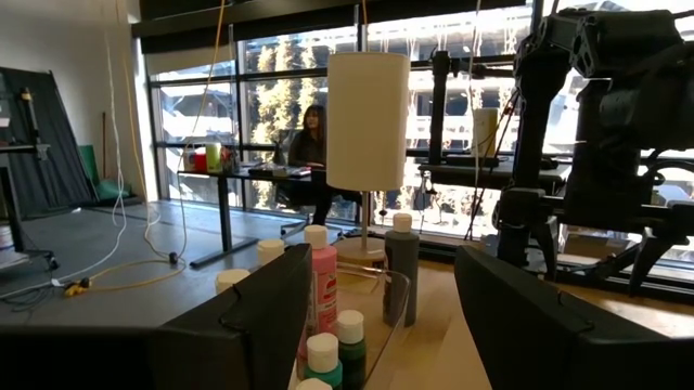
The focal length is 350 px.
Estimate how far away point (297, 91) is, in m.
3.672
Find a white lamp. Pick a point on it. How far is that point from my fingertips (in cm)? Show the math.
Where the fingertips would meet: at (382, 259), depth: about 11.0 cm
White lamp: at (367, 75), depth: about 60.7 cm
Ahead = object depth - fingertip depth = 60.7 - 11.0 = 49.7 cm
Right of the fingertips: about 1.9 cm
Down from the fingertips: about -23.3 cm
Straight-line distance = sqrt(ahead^2 + right^2 + down^2) = sqrt(49.7^2 + 1.9^2 + (-23.3)^2) = 54.9 cm
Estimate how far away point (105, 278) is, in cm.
252.7
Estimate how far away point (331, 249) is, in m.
0.421
